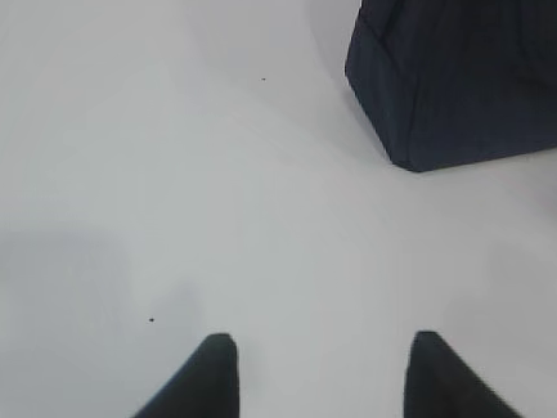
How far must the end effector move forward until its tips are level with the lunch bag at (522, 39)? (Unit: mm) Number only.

274

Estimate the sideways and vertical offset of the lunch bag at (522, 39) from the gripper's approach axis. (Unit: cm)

right: 11.8, up: 3.4

